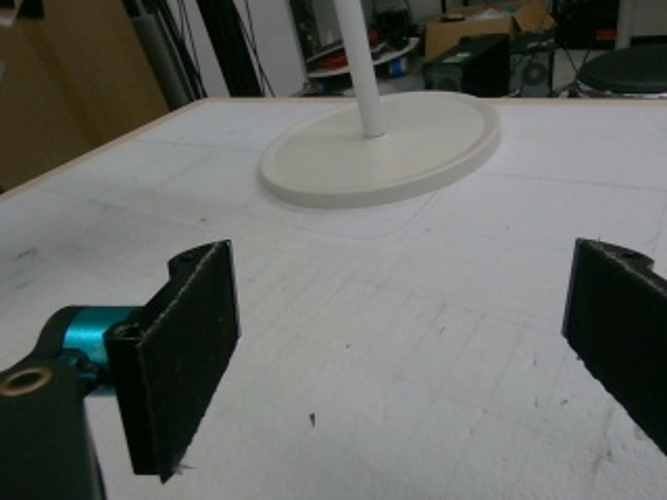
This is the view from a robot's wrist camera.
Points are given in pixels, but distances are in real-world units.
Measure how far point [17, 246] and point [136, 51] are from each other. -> About 1.785m apart.
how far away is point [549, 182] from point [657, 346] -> Around 0.239m, point to point.
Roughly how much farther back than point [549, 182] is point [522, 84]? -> 1.404m.
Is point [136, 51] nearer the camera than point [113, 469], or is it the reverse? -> The nearer one is point [113, 469].
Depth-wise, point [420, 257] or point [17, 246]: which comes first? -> Looks like point [420, 257].
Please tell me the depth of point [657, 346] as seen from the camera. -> Estimated at 0.072m.
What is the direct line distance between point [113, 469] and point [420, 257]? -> Looks like 0.176m.
